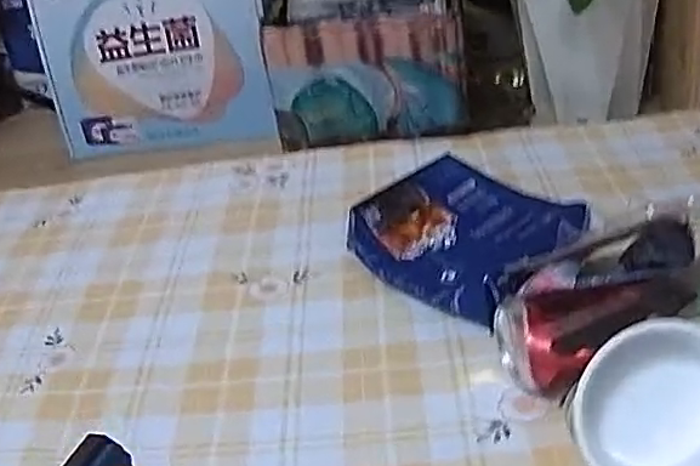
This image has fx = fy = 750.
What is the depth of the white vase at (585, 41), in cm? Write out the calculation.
True span ~ 13.4 cm
Opposite edges: (524, 45), (650, 37)
Apparent span = sqrt((650 - 524)**2 + (45 - 37)**2) = 126 px
Distance from the camera = focal length * true span / apparent span = 750 * 13.4 / 126 = 79.8 cm
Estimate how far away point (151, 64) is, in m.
0.782
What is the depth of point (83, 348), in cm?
49.9
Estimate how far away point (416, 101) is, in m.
0.742
